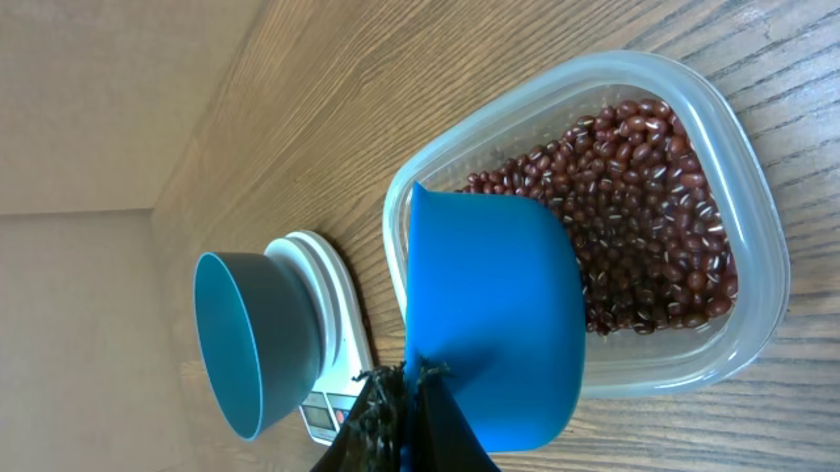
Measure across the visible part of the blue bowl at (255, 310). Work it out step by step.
Physical span: about 14.2 cm
Edge pixels: (247, 253), (270, 424)
Apparent span = sqrt((270 - 247)^2 + (424 - 253)^2) = 173 px
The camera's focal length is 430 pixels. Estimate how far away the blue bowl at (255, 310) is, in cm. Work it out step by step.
Depth = focal length * physical span / apparent span = 430 * 14.2 / 173 = 35.3 cm
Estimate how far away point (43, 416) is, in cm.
88.3
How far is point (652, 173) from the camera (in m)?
0.161
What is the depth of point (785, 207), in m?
0.161
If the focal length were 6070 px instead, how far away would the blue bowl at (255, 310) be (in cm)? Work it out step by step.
Depth = focal length * physical span / apparent span = 6070 * 14.2 / 173 = 498.2 cm
